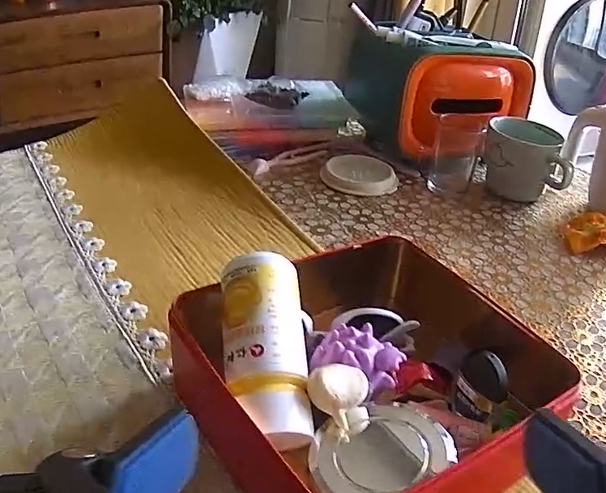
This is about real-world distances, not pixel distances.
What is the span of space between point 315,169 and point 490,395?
15.60 inches

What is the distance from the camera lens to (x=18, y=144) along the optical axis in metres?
1.601

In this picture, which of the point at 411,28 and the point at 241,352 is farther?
the point at 411,28

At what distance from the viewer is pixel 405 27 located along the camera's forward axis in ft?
2.222

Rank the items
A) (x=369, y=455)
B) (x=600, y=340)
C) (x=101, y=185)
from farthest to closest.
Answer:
(x=101, y=185)
(x=600, y=340)
(x=369, y=455)

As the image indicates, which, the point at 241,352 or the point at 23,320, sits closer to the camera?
the point at 241,352

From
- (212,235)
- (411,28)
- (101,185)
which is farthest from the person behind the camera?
(411,28)

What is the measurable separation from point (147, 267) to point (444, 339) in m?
0.242

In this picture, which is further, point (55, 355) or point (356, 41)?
point (356, 41)

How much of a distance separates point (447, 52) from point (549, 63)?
1477mm

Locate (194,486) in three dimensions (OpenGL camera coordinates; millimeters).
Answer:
(-62, -130, -312)

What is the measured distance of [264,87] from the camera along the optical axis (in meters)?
0.700

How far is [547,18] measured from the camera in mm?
1770

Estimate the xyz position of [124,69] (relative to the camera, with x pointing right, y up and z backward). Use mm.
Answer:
(-519, 508, -1647)

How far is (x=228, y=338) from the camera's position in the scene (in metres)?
0.329

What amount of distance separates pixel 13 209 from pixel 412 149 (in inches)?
16.71

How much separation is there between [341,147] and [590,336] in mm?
369

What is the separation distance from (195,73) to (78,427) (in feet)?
5.159

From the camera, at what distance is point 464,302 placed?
15.49 inches

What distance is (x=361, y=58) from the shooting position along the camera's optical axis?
27.19 inches

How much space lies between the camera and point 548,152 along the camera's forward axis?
59.8 centimetres

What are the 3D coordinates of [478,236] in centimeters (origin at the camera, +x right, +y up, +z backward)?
(16.9, 1.1, -57.2)

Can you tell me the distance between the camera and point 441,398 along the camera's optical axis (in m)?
0.356
